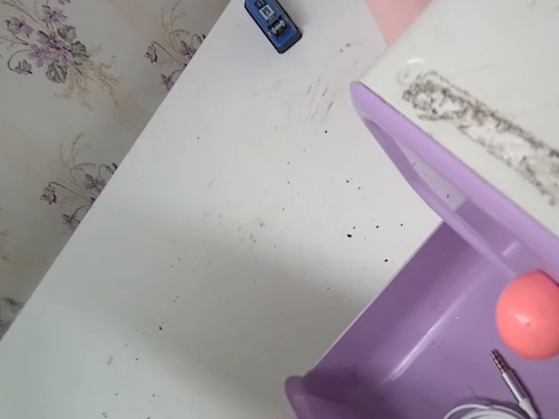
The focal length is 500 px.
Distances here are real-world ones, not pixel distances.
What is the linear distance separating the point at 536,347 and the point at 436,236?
13.1cm

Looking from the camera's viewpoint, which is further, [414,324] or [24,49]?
[24,49]

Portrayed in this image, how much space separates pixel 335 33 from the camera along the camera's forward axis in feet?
2.047

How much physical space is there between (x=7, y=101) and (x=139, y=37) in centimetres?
18.1

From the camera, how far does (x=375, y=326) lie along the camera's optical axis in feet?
0.866

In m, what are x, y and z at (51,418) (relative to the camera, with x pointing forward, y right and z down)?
(0.561, -0.212, 0.194)

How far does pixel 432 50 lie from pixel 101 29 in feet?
2.295

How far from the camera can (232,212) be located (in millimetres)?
564

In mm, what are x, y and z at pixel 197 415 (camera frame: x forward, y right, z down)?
(449, -65, 163)

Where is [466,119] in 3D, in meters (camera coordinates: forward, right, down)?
(0.130, 0.050, -0.023)

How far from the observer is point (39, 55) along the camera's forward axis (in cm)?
74.4

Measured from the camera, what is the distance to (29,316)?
68.2cm

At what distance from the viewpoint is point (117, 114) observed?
2.643 ft

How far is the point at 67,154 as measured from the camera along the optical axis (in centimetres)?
77.3

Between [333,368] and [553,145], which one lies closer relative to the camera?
[553,145]

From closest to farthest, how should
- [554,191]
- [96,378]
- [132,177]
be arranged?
[554,191], [96,378], [132,177]

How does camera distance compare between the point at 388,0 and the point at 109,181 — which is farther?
the point at 109,181

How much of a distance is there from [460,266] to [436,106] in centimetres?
14.3

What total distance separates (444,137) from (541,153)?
0.028m

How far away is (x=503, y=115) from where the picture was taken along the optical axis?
12.3 cm

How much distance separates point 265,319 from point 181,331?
3.82 inches

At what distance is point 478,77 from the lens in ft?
0.441

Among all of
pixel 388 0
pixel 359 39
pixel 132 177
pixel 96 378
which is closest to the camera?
pixel 388 0
